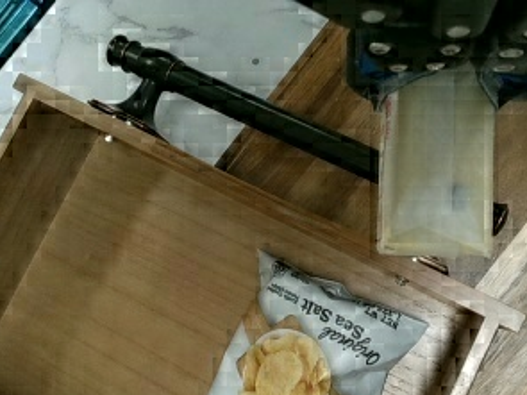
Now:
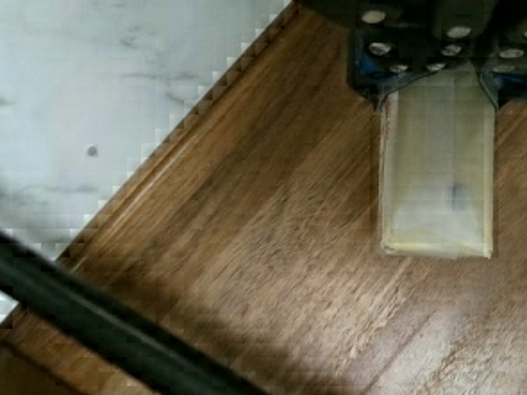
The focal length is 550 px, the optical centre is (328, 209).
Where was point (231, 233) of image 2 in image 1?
[356, 101]
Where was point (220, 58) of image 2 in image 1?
out of view
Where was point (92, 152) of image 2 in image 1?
[255, 62]
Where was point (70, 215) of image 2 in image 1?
hidden
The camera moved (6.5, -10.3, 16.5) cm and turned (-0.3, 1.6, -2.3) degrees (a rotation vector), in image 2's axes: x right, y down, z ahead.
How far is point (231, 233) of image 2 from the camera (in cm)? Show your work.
In image 1: (356, 101)
Lens distortion: small
Without the rotation = (356, 101) rotated by (0.3, -1.6, 2.3) degrees = (345, 99)
Shift in y = 99 - 233 = -134 px
Pixels from centre = 99 - 209 = -110 px
Depth = (focal length * move down - pixels from centre * move ahead) / shift = (550 * (-10.3) - (-110) * 16.5) / (-134) = (-5665 - (-1815)) / (-134) = -3850 / (-134) = 28.7 cm
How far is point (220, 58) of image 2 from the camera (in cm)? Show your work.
In image 1: out of view, so can't triangulate
Depth ~ 32.3 cm
